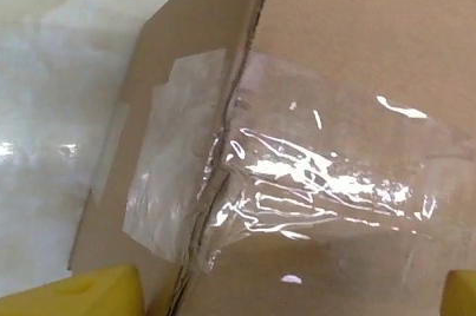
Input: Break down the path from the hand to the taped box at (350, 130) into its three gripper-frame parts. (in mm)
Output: Right by 13 millimeters; up by 24 millimeters; forward by 25 millimeters
